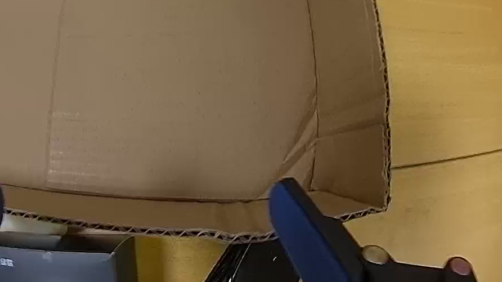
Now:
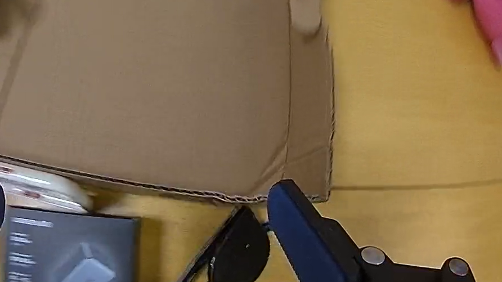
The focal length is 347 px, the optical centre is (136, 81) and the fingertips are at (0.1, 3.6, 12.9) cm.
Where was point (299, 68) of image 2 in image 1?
[318, 3]
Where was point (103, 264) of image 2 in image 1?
out of view
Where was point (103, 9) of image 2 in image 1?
out of view
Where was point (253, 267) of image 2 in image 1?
out of view
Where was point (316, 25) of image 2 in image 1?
out of view
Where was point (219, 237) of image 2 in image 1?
[235, 255]
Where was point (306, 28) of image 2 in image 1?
out of view
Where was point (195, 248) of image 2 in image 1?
[206, 267]
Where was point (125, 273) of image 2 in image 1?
out of view
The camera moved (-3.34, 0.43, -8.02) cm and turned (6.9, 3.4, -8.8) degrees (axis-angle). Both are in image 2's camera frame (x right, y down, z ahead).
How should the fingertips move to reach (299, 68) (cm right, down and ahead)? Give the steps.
Same point in image 1: (318, 3)
Lens distortion: too large to triangulate
Estimated depth ≈ 27.0 cm
Right of the camera ≈ 13.7 cm
Down from the camera ≈ -1.1 cm
Offset = (right, down, depth) - fingertips = (13.7, -1.1, 27.0) - (0.1, 3.6, 12.9) = (13.6, -4.7, 14.1) cm
Between the fingers? no
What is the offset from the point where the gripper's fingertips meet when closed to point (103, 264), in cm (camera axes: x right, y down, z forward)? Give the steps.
Same point in image 1: out of view, so can't triangulate
Estimated depth ≈ 21.5 cm
Right of the camera ≈ -2.3 cm
Down from the camera ≈ 12.6 cm
Offset = (right, down, depth) - fingertips = (-2.3, 12.6, 21.5) - (0.1, 3.6, 12.9) = (-2.4, 9.0, 8.6) cm
Between the fingers? no
